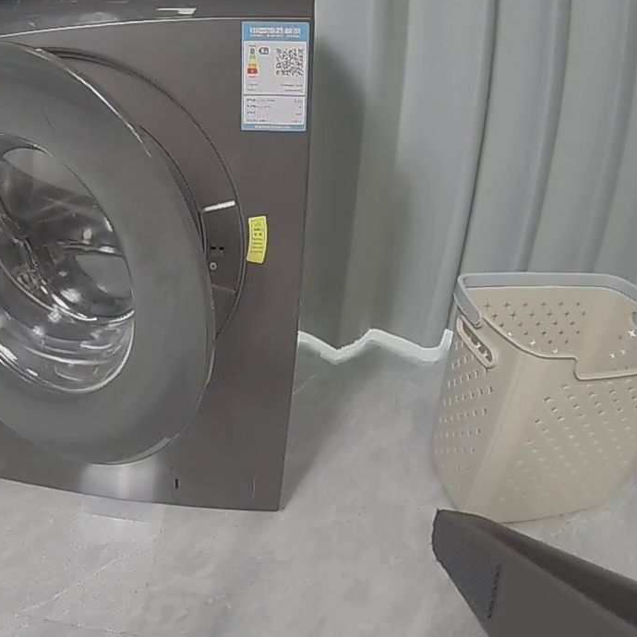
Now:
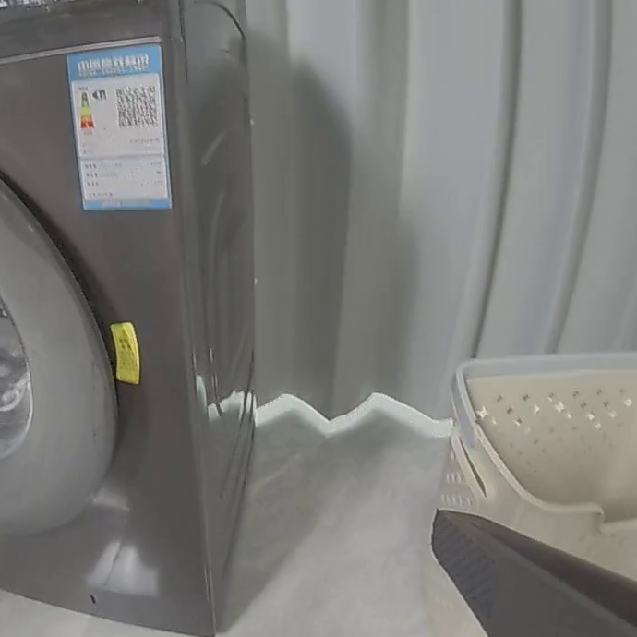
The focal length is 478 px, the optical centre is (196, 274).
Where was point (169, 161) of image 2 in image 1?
[307, 99]
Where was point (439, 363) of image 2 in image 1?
[427, 296]
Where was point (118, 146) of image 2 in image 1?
[273, 87]
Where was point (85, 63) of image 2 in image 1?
[255, 28]
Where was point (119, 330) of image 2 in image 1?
[255, 221]
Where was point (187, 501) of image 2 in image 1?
[282, 367]
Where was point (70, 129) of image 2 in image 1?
[237, 73]
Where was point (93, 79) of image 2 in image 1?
[260, 40]
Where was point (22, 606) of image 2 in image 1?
[100, 508]
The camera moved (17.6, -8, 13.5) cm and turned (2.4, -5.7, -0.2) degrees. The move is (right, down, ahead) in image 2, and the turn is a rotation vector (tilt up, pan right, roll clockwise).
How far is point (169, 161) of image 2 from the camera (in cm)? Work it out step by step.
Same point in image 1: (307, 99)
Lens distortion: too large to triangulate
Depth ≈ 31.7 cm
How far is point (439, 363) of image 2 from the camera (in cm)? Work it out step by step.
Same point in image 1: (427, 296)
Lens distortion: too large to triangulate
Depth ≈ 90.7 cm
